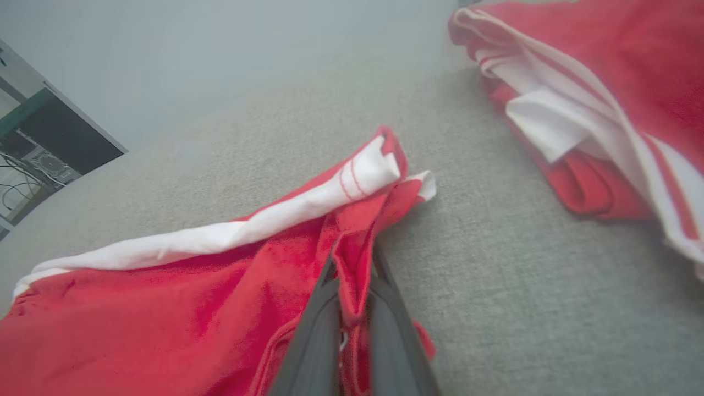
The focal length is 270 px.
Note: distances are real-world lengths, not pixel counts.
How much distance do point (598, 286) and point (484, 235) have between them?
0.130 ft

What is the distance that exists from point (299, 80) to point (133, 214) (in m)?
0.21

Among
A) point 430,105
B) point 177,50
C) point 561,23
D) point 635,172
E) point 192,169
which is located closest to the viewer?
point 635,172

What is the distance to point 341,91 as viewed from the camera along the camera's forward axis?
0.764 ft

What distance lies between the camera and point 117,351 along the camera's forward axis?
12.6 centimetres

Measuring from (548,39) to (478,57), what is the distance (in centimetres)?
3.1

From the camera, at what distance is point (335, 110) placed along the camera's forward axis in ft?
0.70

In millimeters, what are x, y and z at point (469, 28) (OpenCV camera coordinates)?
(61, -99, 137)

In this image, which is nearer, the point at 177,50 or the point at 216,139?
the point at 216,139

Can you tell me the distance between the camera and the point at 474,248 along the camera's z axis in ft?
0.36

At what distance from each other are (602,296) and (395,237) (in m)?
0.08

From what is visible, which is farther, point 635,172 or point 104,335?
point 104,335

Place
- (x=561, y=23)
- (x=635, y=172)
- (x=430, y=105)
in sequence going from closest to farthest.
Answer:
(x=635, y=172)
(x=561, y=23)
(x=430, y=105)

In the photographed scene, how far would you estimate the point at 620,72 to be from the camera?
0.10 meters

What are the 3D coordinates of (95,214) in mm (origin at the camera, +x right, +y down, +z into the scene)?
(-279, -6, 288)

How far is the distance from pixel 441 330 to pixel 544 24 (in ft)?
0.51

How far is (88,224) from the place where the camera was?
28.1 centimetres

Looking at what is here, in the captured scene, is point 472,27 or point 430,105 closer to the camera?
point 472,27

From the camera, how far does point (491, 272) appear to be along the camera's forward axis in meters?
0.10

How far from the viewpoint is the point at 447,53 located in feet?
0.68

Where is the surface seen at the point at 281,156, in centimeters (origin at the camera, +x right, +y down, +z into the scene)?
(-5.1, -4.7, 20.1)

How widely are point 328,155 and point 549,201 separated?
12.4 centimetres

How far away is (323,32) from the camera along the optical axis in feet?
1.83
